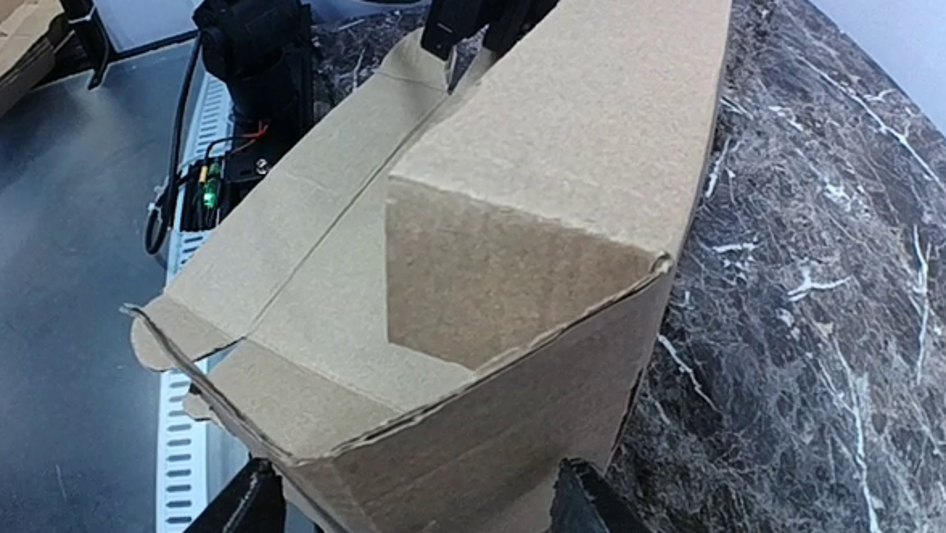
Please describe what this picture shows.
An open, partly folded brown cardboard box is positioned between black gripper fingers over a dark marbled surface, with black robotic equipment visible behind it.
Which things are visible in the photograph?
A brown cardboard box, black gripper parts, black robotic equipment with wiring, a perforated light-coloured rail and a dark marbled surface are visible.
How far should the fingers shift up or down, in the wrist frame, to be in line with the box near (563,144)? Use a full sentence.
Looking through the wrist camera, the vertical separation between the gripper's forward line and the box near (563,144) is 2.2 in up.
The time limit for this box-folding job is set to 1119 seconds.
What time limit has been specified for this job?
1119 seconds
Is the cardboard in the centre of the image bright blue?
No, the cardboard is brown.
